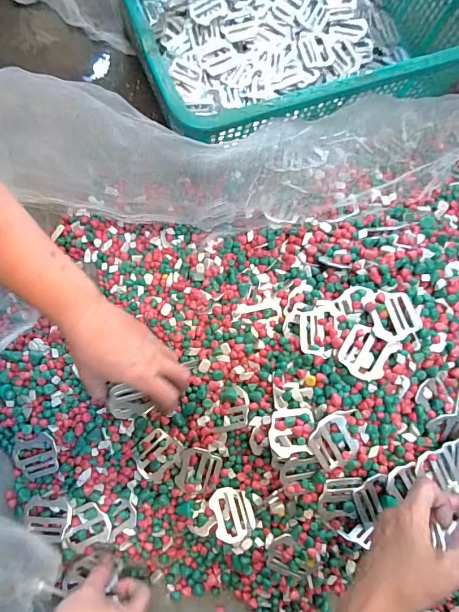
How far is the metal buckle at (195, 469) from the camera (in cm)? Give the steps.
Opposite edges: (206, 450), (186, 493)
Actual size ≈ 5.6 cm
Size in pixels = √((206 - 186)² + (493 - 450)²) = 47 px
Focal length ≈ 380 px
Depth = focal length × actual size / size in pixels = 380 × 5.6 / 47 = 45.3 cm
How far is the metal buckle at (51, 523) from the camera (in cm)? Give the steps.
Opposite edges: (59, 497), (59, 544)
Actual size ≈ 5.4 cm
Size in pixels = 544 - 497 = 47 px
Depth = focal length × actual size / size in pixels = 380 × 5.4 / 47 = 43.7 cm
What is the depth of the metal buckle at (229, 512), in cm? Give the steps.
Opposite edges: (224, 486), (239, 543)
Actual size ≈ 6.7 cm
Size in pixels = √((239 - 224)² + (543 - 486)²) = 59 px
Depth = focal length × actual size / size in pixels = 380 × 6.7 / 59 = 43.2 cm
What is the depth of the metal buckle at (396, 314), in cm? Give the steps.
Opposite edges: (370, 317), (420, 317)
Actual size ≈ 5.3 cm
Size in pixels = 420 - 370 = 50 px
Depth = focal length × actual size / size in pixels = 380 × 5.3 / 50 = 40.3 cm
